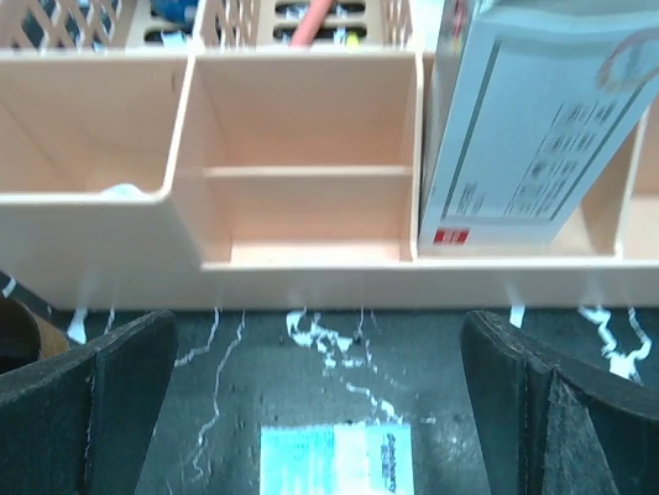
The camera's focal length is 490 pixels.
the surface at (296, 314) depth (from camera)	22.0 cm
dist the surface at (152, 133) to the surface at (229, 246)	5.8 cm
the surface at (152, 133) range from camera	20.9 cm
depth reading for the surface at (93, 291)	20.5 cm
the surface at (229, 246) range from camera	21.9 cm
